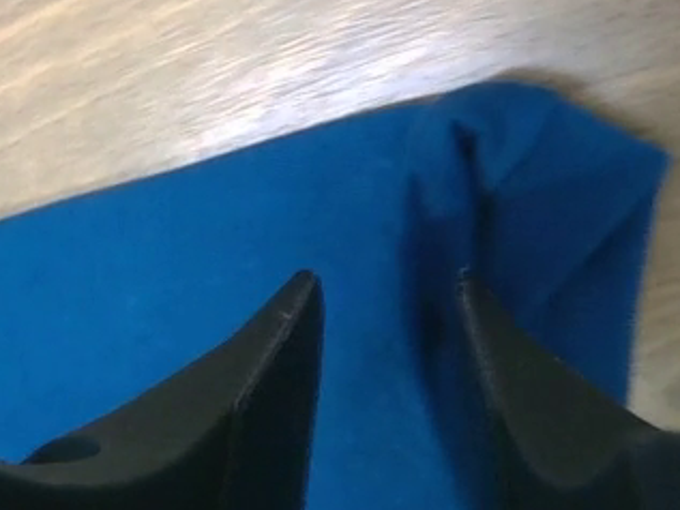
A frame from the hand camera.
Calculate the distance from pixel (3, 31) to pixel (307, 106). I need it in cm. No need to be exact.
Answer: 8 centimeters.
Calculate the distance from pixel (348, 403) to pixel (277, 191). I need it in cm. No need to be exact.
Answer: 5 centimeters.
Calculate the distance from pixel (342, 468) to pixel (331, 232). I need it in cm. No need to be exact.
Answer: 5 centimeters.
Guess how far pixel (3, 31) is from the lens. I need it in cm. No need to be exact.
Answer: 20 centimeters.
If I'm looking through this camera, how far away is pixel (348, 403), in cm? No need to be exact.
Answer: 19 centimeters.
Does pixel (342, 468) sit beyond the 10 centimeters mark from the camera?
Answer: Yes.
